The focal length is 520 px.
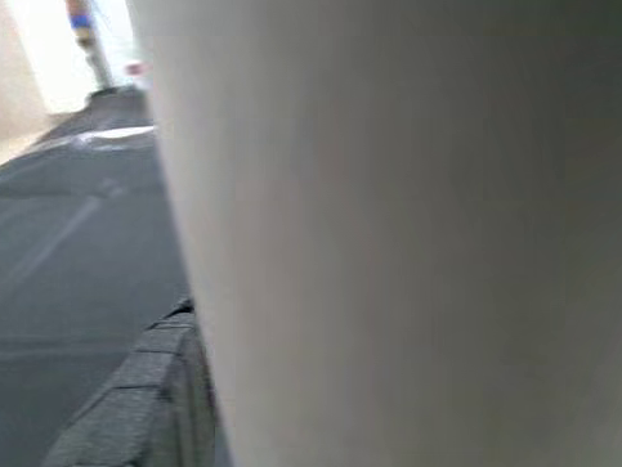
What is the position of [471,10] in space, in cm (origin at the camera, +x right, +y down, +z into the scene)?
(1.1, -1.5, 3.4)

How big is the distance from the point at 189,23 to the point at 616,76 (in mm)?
31

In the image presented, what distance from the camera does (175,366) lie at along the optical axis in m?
0.07

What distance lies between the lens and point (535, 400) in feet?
0.16

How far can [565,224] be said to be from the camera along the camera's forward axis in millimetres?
40

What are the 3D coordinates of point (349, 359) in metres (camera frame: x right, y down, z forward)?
(0.004, 0.012, 0.048)

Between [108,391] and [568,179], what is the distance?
60 mm

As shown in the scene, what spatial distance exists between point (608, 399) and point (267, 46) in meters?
0.04

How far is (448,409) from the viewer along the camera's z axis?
4.9cm

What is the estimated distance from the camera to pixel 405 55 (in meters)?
0.04

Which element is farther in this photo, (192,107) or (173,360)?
(173,360)

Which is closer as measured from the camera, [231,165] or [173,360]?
[231,165]

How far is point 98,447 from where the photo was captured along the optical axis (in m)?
0.06

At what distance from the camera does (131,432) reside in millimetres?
62

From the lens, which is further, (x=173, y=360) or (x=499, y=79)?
(x=173, y=360)

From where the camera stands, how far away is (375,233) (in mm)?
42

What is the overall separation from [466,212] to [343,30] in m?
0.02

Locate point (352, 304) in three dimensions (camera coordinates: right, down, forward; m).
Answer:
(0.004, 0.006, 0.045)

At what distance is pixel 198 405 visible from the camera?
0.08m
